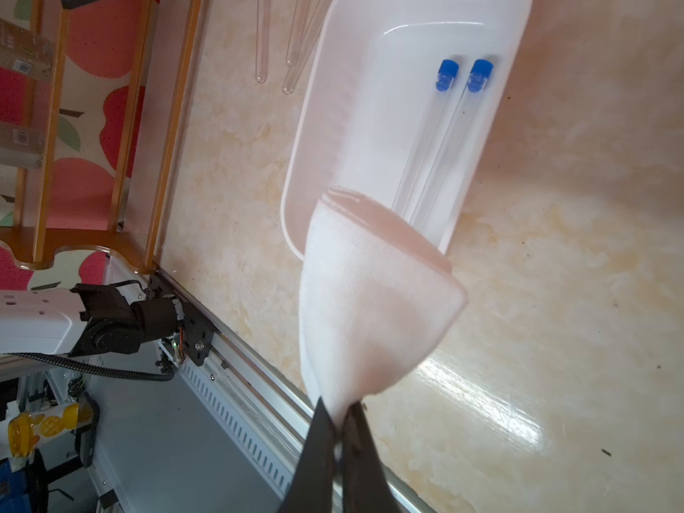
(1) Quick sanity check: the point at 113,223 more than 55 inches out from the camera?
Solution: no
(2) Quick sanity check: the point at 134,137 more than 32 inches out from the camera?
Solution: no
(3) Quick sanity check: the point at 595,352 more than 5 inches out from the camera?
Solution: yes
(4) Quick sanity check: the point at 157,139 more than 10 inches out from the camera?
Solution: yes
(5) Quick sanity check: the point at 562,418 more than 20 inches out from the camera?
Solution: no
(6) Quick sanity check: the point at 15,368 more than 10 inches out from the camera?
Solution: yes
